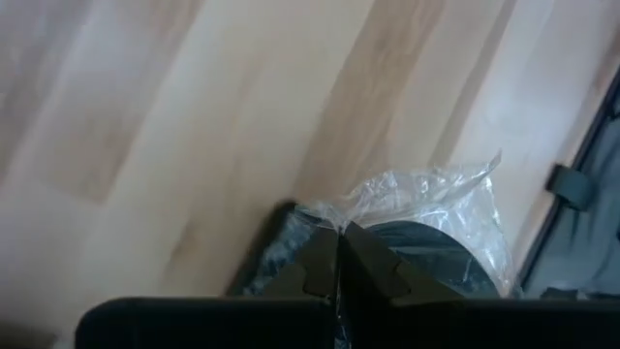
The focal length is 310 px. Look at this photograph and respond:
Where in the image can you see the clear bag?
[334,220]

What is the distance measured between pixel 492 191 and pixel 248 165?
19.8cm

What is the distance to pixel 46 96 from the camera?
15.2cm

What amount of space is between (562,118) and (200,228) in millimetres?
305

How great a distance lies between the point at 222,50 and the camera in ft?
0.573

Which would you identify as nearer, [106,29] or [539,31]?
[106,29]

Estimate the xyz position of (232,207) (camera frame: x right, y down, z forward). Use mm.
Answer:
(-48, 18, 190)

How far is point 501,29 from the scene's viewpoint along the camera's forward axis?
9.16 inches

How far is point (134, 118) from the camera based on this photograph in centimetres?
16.6

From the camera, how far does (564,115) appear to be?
26.7 cm

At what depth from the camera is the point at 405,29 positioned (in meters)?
0.208

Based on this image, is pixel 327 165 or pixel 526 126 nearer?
pixel 327 165

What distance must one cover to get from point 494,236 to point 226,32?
0.254m

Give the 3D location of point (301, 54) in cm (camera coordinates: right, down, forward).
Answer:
(-0.6, -7.4, 18.9)

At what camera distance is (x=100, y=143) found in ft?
0.534

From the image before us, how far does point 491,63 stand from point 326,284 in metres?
0.243

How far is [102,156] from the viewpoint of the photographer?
0.537 feet

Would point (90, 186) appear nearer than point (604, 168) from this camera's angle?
Yes
